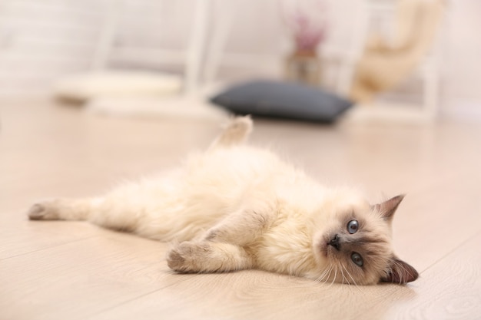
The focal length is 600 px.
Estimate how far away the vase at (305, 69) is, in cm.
487.1
